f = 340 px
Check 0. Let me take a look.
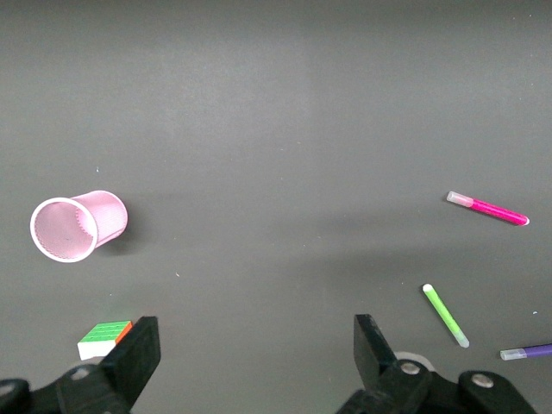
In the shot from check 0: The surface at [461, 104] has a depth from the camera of 49.1 centimetres.
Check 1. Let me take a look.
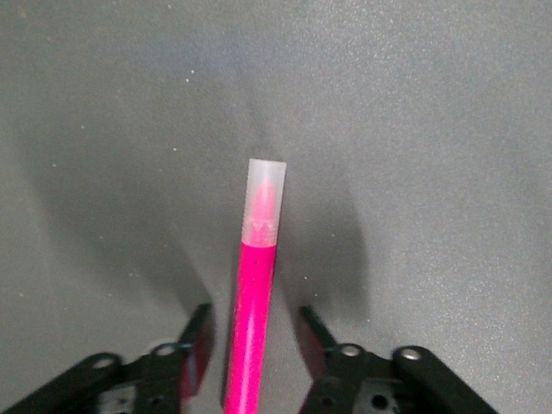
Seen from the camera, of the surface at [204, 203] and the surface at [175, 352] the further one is the surface at [204, 203].
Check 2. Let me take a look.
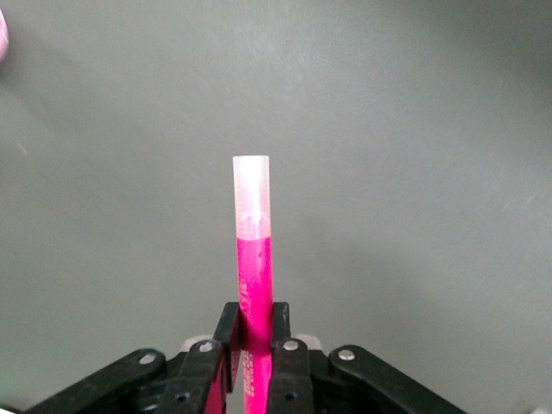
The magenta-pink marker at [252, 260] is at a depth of 14.2 centimetres.
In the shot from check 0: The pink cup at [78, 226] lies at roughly 51.0 centimetres from the camera.
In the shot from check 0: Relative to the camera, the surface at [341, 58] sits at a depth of 48.2 centimetres.
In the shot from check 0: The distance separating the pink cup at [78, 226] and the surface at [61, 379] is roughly 47.2 centimetres.
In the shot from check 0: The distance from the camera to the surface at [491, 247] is 53.5 centimetres.
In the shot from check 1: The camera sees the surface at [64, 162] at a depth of 15.7 centimetres.
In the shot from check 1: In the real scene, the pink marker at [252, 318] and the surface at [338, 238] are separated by 5.1 centimetres, point to point.
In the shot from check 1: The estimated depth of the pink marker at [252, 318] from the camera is 14.6 centimetres.
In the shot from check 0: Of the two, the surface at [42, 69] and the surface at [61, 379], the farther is the surface at [42, 69].
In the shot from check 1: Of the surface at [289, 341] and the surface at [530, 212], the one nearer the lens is the surface at [530, 212].
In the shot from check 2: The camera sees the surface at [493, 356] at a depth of 38.4 centimetres.
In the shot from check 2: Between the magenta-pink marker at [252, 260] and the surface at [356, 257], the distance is 27.2 centimetres.
